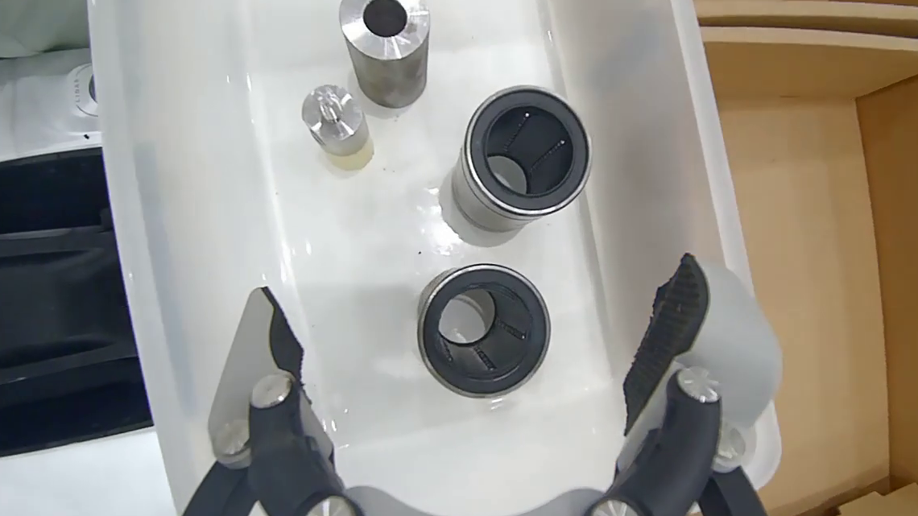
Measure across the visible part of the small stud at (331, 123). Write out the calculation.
Actual size: about 2.4 cm
Endpoints: (311, 135), (359, 107)
Size in pixels = sqrt((359 - 311)^2 + (135 - 107)^2) = 56 px
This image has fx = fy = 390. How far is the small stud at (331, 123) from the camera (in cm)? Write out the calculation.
Depth = focal length * actual size / size in pixels = 390 * 2.4 / 56 = 16.7 cm
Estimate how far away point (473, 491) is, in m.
0.218
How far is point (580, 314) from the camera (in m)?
0.228
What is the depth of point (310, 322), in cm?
20.8
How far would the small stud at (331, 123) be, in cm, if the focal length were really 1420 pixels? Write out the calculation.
Depth = focal length * actual size / size in pixels = 1420 * 2.4 / 56 = 60.9 cm
